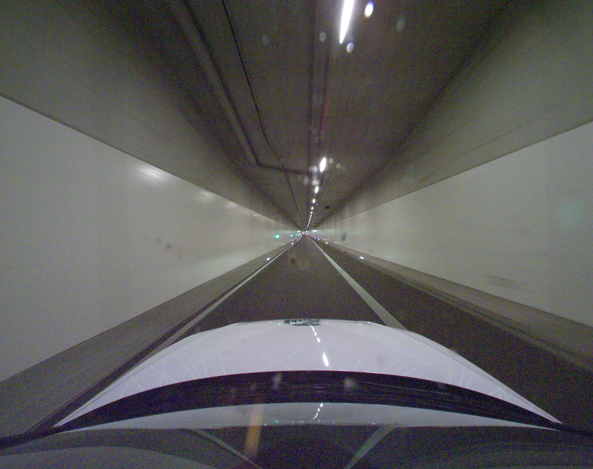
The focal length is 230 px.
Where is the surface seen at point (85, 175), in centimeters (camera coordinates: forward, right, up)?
(341, -316, 86)

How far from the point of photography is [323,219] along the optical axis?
180 feet

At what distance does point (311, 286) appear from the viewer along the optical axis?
6.62 m

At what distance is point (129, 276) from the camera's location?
4178mm

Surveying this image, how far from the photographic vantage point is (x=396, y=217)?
10375 millimetres

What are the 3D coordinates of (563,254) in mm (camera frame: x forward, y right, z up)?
(3705, 4435, -331)

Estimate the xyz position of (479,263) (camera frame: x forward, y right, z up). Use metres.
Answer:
(5.52, 4.50, -0.70)

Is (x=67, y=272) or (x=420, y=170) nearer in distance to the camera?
(x=67, y=272)

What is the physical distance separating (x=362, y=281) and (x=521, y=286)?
3627mm

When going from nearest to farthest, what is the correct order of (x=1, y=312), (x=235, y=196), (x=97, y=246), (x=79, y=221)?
1. (x=1, y=312)
2. (x=79, y=221)
3. (x=97, y=246)
4. (x=235, y=196)

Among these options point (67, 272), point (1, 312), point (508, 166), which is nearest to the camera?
point (1, 312)

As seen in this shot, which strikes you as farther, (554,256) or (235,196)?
(235,196)

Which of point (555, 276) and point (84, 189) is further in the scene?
point (555, 276)

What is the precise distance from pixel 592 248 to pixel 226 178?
395 inches

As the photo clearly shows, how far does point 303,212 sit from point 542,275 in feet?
104

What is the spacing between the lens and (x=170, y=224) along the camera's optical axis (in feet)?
18.1

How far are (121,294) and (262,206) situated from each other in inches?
539

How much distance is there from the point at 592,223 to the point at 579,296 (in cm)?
113

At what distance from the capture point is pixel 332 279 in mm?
7724

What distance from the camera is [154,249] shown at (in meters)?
4.91

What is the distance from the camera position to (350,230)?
69.4ft

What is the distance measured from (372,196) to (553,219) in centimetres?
1025

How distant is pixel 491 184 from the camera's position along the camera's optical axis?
16.6ft
